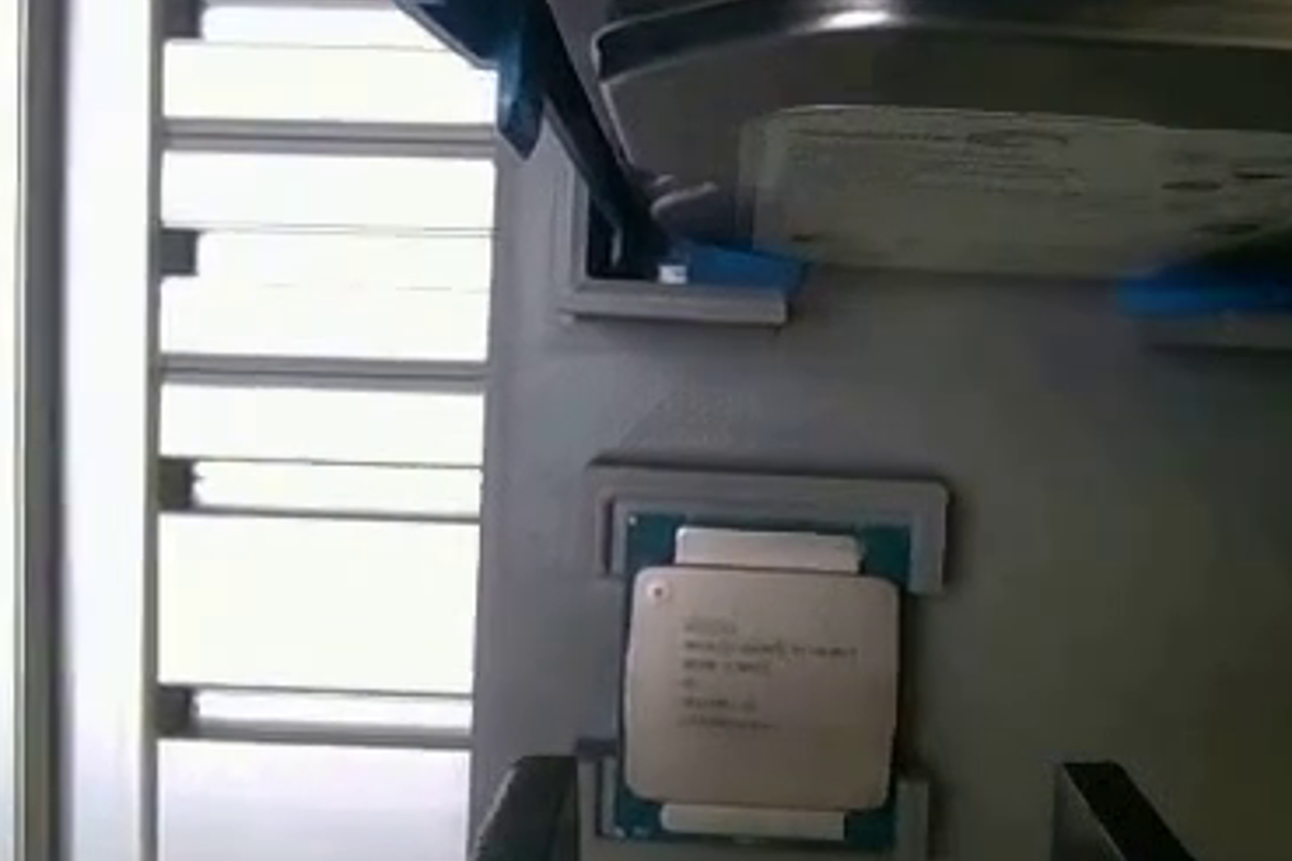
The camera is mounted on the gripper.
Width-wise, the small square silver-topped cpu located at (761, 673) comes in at 4.2 cm.
